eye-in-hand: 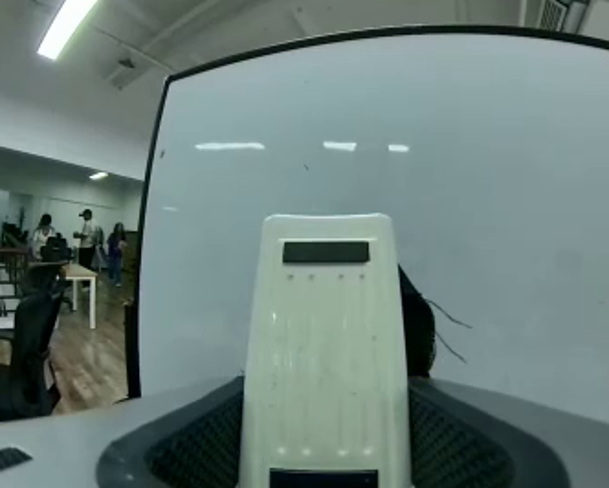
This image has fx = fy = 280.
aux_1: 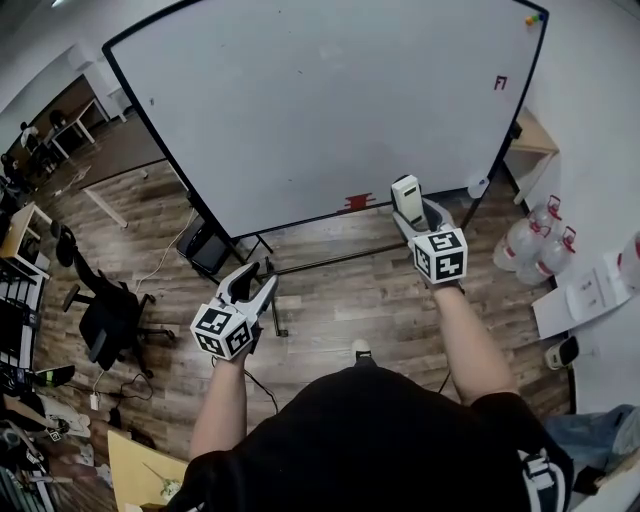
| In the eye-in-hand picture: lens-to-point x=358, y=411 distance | 9 cm |
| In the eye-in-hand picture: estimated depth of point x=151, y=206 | 62 cm |
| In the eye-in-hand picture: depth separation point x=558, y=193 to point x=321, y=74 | 16 cm |
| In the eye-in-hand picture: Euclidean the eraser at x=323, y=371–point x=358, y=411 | 2 cm |
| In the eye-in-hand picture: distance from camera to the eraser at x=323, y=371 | 10 cm |
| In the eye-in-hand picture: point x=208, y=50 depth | 298 cm |
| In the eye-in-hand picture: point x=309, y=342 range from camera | 10 cm |
